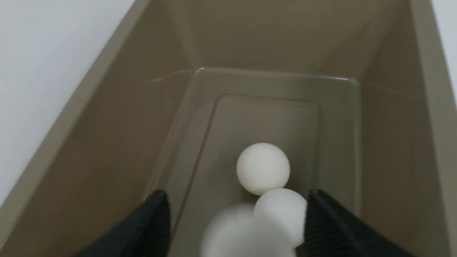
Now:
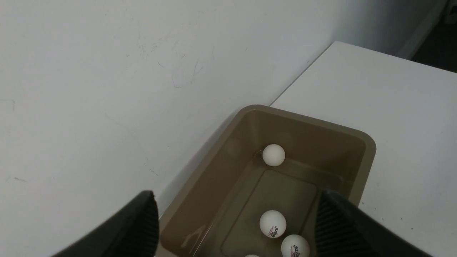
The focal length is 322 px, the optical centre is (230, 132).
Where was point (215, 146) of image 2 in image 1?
[104, 49]
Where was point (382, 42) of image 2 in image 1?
out of view
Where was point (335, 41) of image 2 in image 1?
out of view
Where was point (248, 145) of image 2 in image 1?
[181, 56]
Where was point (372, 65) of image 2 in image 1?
out of view
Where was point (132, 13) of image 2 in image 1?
out of view
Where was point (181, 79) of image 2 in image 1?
out of view
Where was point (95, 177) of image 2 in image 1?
out of view
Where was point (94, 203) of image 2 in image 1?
out of view
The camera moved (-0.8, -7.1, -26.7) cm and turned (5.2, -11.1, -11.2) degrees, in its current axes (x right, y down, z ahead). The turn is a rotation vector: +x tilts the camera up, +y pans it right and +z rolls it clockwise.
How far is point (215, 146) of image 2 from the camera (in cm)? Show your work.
In image 1: (104, 49)
Lens distortion: small
Corrected for the turn = (104, 49) rotated by (-5.2, 11.1, 11.2) degrees = (187, 67)
Shift in y = 67 - 146 = -79 px
Pixels from centre = 67 - 132 = -65 px
Depth = (focal length * move down - pixels from centre * move ahead) / shift = (322 * (-7.1) - (-65) * (-26.7)) / (-79) = (-2286.2 - 1735.5) / (-79) = -4021.7 / (-79) = 50.9 cm
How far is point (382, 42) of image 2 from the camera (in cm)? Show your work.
In image 1: out of view, so can't triangulate
Depth ≈ 122.1 cm
